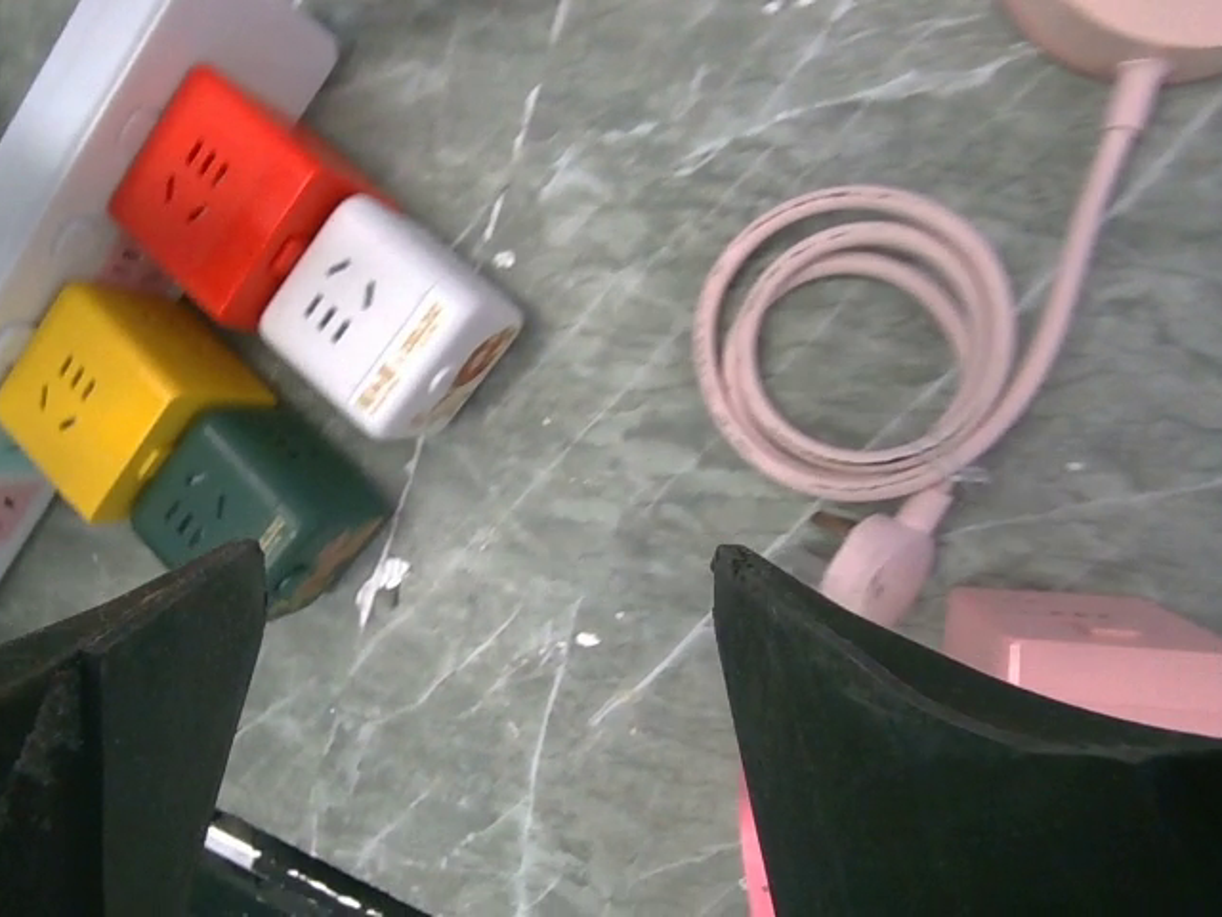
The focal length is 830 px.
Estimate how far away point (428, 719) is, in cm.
32.6
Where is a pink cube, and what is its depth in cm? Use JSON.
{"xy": [1106, 654], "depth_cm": 21.4}
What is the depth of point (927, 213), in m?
0.242
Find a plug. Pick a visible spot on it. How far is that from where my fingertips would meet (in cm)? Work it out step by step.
Where the fingertips would meet: pixel (485, 559), depth ≈ 14.9 cm
Plug: pixel (235, 182), depth ≈ 25.3 cm
Ahead = object depth - fingertip depth = 25.3 - 14.9 = 10.4 cm
Right of the fingertips ≈ -8.0 cm
Down from the fingertips ≈ -10.2 cm
Total distance = √(ahead² + right² + down²) = √(10.4² + (-8.0)² + (-10.2)²) = 16.6 cm
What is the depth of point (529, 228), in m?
0.299
